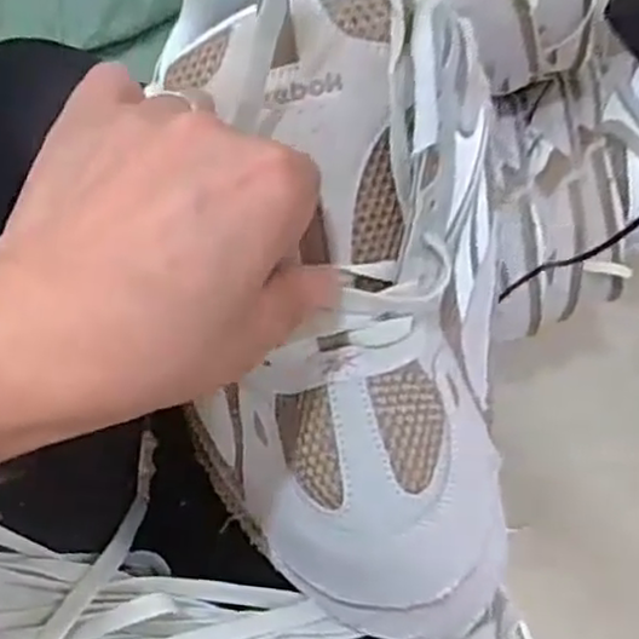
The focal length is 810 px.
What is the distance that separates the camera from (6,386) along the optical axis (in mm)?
171

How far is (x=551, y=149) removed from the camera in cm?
68.5

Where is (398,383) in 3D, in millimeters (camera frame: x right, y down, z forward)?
(26, 23, 294)

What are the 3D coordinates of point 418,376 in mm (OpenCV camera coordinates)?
(33, 21, 298)

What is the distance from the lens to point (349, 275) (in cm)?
28.9

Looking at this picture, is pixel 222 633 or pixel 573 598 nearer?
pixel 222 633

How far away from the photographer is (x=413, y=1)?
0.276 m

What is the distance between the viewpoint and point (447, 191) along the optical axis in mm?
294

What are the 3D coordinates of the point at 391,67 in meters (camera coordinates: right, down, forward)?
(0.021, -0.080, 0.276)

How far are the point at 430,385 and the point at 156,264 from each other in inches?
5.32

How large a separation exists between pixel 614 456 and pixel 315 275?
0.674 m

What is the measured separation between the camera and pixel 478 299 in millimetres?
329

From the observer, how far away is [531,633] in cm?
81.5

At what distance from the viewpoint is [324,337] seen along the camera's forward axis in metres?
0.292

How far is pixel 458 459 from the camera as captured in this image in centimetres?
29.5

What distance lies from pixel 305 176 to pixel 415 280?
3.40 inches

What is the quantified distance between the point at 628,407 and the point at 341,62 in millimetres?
675

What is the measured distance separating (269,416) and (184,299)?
0.381 ft
